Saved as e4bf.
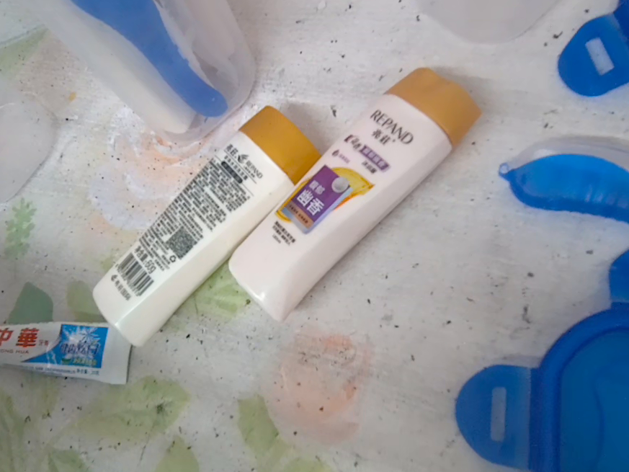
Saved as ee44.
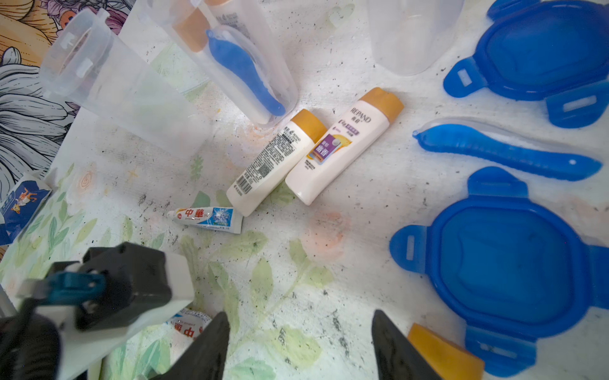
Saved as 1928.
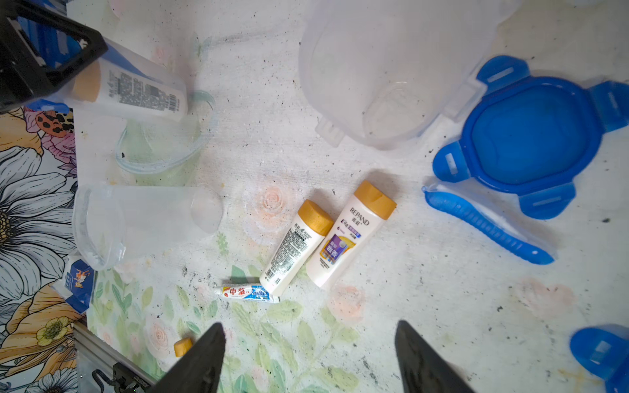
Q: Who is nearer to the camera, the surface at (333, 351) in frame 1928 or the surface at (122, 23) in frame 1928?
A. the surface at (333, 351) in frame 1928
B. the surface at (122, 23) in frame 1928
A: A
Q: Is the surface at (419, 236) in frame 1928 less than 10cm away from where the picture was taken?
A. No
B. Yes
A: A
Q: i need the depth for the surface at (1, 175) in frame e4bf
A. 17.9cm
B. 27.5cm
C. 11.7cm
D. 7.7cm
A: B
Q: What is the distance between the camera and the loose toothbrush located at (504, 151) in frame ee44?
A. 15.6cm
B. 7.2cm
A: A
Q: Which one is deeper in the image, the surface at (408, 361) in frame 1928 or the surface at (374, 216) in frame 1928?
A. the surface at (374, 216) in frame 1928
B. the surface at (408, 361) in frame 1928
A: A
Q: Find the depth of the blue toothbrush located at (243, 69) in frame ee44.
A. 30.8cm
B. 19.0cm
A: B
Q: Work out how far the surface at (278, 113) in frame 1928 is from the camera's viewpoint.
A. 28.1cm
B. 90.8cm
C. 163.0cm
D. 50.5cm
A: A
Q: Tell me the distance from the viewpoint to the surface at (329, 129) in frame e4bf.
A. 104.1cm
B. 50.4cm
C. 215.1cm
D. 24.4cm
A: D
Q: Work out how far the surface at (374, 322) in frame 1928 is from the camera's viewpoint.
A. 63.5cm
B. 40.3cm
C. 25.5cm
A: C
